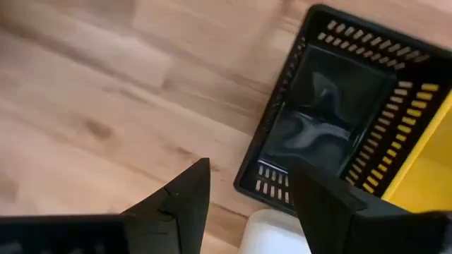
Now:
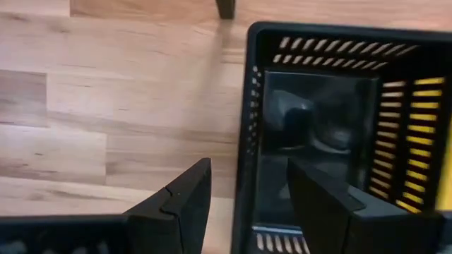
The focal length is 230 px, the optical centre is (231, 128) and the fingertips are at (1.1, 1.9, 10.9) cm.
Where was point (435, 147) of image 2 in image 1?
[411, 135]
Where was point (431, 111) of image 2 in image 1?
[420, 109]
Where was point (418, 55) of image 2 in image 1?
[429, 65]
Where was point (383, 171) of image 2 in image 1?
[370, 147]
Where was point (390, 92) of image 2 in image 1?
[400, 89]
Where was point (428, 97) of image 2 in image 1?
[422, 99]
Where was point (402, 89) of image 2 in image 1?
[408, 88]
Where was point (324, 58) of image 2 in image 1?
[358, 46]
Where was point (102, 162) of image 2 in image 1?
[160, 77]
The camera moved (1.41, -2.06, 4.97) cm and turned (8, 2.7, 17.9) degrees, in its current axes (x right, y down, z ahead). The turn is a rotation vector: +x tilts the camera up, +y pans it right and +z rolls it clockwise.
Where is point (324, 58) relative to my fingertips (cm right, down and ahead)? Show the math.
In image 1: (358, 46)
Lens distortion: small
Without the rotation = (358, 46) rotated by (-8, -2.7, -17.9) degrees = (315, 51)
Shift in x = 315 - 324 = -9 px, too small to triangulate
Depth by eye ≈ 14.8 cm
Right of the camera = (x - centre x) × depth / focal length = (324 - 231) × 14.8 / 230 = 6.0 cm
Down from the camera = (y - centre y) × depth / focal length = (58 - 128) × 14.8 / 230 = -4.5 cm
From the fingertips = (right, down, depth) - fingertips = (6.0, -4.5, 14.8) - (1.1, 1.9, 10.9) = (4.9, -6.4, 3.9) cm
Between the fingers? no
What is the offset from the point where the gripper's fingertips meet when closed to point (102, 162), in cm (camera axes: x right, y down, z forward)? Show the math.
In image 1: (160, 77)
Lens distortion: small
Without the rotation = (160, 77) rotated by (-8, -2.7, -17.9) degrees = (142, 135)
Shift in x = 142 - 102 = 40 px
Pixels from centre = 142 - 231 = -89 px
Depth = (focal length × move right - pixels from centre × move ahead) / shift = (230 × 1.41 - (-89) × 4.97) / 40 = (324.3 - (-442.33)) / 40 = 766.63 / 40 = 19.2 cm
Right of the camera ≈ -11.0 cm
Down from the camera ≈ 2.9 cm
From the fingertips = (right, down, depth) - fingertips = (-11.0, 2.9, 19.2) - (1.1, 1.9, 10.9) = (-12.1, 1.0, 8.3) cm
Between the fingers? no
